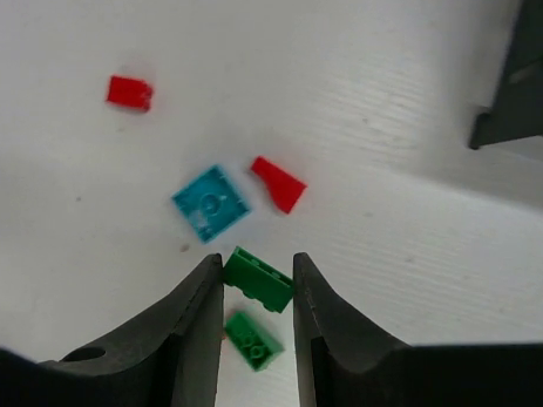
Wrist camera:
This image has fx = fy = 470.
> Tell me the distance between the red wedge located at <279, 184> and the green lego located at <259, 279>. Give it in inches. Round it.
About 4in, straight-line.
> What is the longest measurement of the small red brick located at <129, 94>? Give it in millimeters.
Looks like 24mm.
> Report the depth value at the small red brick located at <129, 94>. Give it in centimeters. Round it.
Estimated at 26cm.
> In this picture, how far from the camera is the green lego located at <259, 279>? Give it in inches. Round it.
The camera is 6in from the green lego located at <259, 279>.
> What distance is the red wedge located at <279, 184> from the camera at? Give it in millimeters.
The camera is 252mm from the red wedge located at <279, 184>.
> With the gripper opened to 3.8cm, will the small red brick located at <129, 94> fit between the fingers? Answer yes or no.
yes
